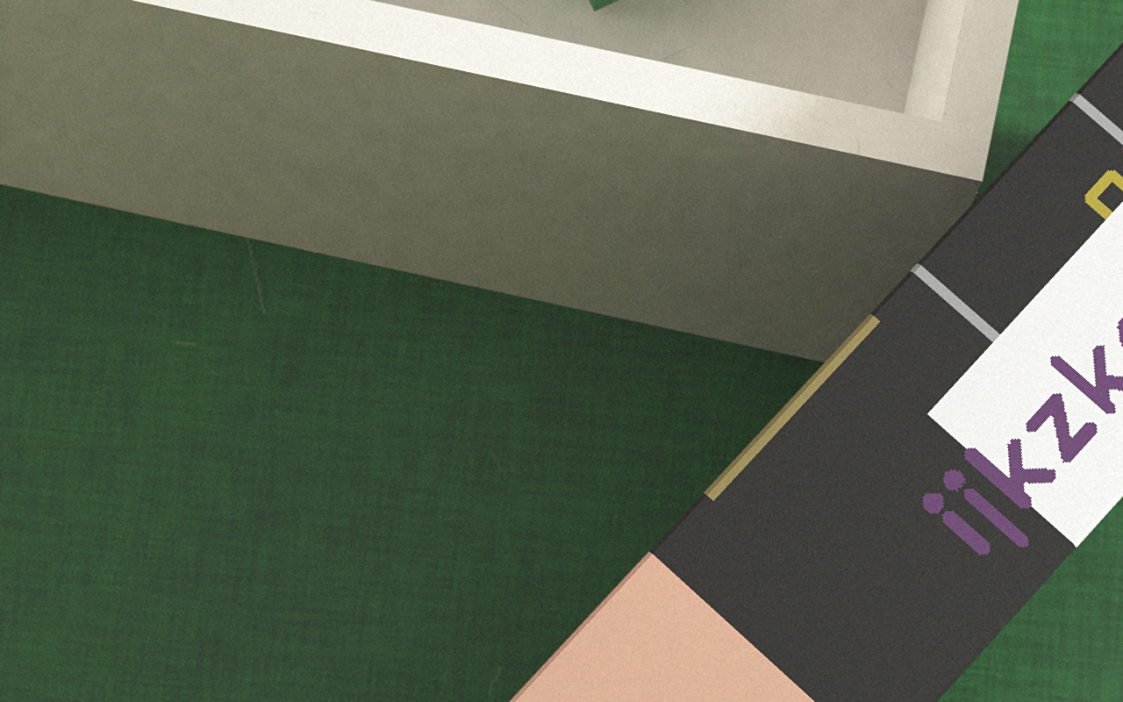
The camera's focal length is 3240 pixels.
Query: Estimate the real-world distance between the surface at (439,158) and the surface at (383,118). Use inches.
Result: 0.9
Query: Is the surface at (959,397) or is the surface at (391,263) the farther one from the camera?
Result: surface at (391,263)
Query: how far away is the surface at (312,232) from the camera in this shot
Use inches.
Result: 29.9
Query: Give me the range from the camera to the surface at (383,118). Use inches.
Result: 25.7
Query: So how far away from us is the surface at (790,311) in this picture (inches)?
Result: 28.8
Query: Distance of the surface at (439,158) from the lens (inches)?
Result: 26.5
